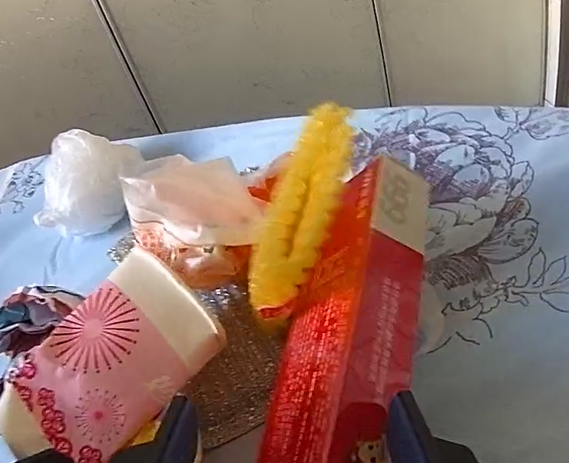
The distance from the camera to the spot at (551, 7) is 75.5cm.
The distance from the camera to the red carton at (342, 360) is 12.7cm.
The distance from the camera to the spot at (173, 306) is 15.4cm.
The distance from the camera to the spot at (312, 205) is 15.4cm.
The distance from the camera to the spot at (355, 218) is 15.7cm.
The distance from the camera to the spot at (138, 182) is 17.4cm.
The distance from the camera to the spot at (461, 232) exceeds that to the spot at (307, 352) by 6.0cm.
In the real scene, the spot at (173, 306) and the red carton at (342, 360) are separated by 6.1cm, point to point.
